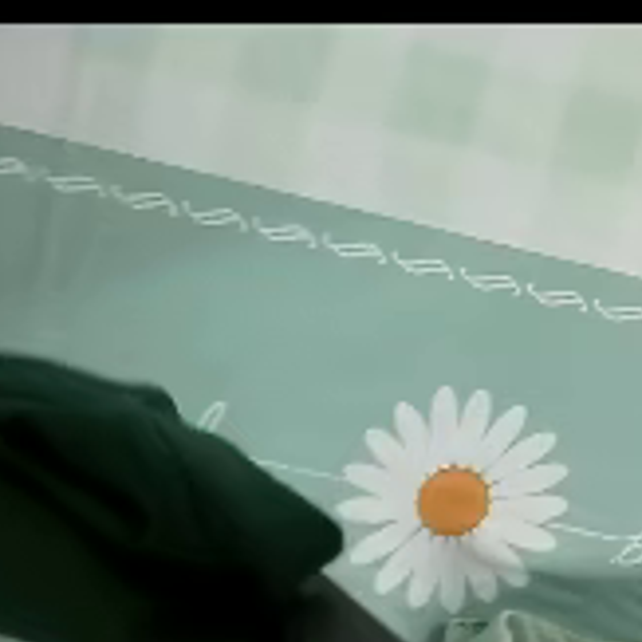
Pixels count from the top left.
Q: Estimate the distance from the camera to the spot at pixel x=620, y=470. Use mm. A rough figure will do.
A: Estimated at 498 millimeters.
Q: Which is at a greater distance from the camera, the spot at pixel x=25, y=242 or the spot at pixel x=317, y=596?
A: Farther: the spot at pixel x=25, y=242
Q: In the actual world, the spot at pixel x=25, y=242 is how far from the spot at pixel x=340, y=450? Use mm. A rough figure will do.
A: About 194 millimeters, straight-line.
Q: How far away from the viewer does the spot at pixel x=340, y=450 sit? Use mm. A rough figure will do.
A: Depth: 477 millimeters.
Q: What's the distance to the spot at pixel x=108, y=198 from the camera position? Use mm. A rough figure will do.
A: 454 millimeters from the camera.
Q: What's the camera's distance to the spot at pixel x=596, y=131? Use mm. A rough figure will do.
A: Estimated at 479 millimeters.
